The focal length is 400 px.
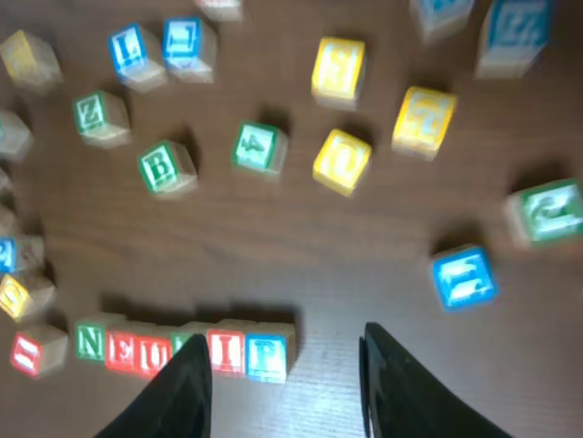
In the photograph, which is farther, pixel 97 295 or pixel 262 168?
pixel 97 295

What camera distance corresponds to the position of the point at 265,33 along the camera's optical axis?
0.305m

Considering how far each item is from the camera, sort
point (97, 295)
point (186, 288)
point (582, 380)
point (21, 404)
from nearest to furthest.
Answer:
point (582, 380) → point (186, 288) → point (97, 295) → point (21, 404)

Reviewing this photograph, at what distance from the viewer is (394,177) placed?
28.2cm

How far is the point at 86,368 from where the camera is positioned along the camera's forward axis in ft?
1.155

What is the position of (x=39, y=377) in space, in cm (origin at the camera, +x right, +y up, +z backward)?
(-24.3, -15.3, -36.6)

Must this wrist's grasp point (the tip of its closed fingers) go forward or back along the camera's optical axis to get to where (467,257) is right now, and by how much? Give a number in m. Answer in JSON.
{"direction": "forward", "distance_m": 0.147}

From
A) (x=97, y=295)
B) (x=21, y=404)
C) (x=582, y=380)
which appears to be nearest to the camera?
(x=582, y=380)

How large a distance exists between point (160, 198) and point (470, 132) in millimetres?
243

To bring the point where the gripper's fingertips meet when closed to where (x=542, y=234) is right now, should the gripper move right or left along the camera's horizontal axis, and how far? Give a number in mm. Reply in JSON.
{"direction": "right", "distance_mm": 149}

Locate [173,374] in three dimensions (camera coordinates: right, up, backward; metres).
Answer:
(-0.022, -0.029, -0.072)

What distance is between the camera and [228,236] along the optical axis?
0.314 meters

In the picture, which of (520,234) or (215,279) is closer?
(520,234)

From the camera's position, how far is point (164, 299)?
13.00 inches

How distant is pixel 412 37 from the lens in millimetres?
278

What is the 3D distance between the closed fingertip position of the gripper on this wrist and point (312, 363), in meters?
0.217

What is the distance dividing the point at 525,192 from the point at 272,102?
0.182m

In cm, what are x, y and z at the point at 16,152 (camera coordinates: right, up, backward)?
(-26.7, 6.4, -36.8)

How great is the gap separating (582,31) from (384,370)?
0.933 feet

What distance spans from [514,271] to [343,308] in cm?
11.6

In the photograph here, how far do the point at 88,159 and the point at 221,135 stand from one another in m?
0.133

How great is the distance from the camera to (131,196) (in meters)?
0.337

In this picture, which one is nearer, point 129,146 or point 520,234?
point 520,234

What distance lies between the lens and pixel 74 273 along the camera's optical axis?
35.4 cm

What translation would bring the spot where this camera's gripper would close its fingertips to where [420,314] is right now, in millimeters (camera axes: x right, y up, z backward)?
(94, -32, -183)

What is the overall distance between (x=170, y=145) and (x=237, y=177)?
0.056 meters

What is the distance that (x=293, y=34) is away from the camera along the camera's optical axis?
0.982 ft
